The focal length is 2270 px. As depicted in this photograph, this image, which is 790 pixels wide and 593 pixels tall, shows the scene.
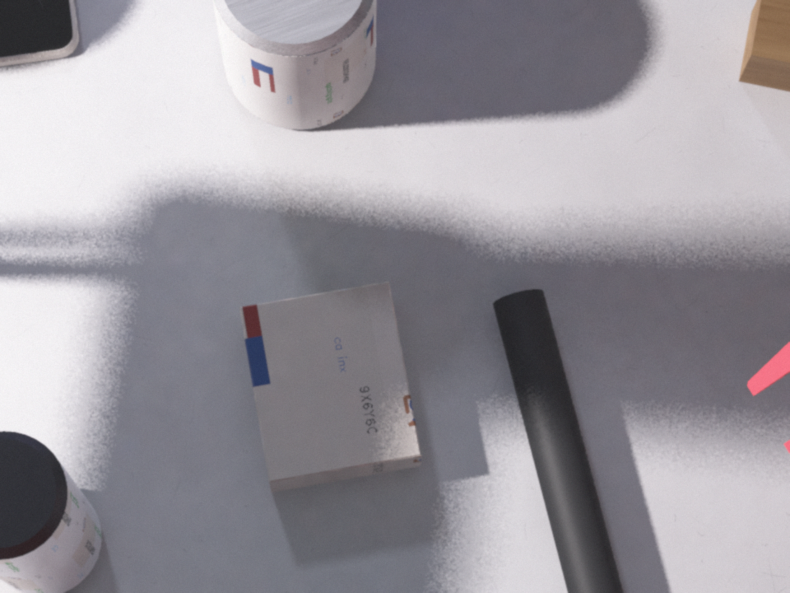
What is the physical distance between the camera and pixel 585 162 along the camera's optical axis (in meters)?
1.10

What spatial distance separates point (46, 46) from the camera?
110.4 centimetres

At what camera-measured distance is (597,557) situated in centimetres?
102.9

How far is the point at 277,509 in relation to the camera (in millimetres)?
1058

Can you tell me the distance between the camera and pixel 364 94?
1.10 metres

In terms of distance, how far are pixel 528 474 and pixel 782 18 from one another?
0.817 ft

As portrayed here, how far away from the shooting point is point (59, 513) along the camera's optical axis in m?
0.92

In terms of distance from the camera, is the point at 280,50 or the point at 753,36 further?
the point at 753,36

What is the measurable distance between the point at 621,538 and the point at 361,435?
13.2 centimetres

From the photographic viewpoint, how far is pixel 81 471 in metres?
1.06

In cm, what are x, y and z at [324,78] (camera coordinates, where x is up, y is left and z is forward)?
(10.0, 3.2, 103.7)

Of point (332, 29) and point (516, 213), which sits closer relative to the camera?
point (332, 29)

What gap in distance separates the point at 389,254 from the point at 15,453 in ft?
0.78

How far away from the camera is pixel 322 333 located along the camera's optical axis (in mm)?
1050

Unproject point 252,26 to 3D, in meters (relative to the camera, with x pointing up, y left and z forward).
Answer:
(0.119, 0.063, 1.000)

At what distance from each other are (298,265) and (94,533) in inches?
6.48

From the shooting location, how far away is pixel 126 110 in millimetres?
1105

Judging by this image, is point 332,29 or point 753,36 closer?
point 332,29

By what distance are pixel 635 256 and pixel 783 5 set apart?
0.456 ft

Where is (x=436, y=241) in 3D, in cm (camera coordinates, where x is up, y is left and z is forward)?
(2.6, -2.0, 109.1)

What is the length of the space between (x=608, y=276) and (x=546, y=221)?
0.131 ft
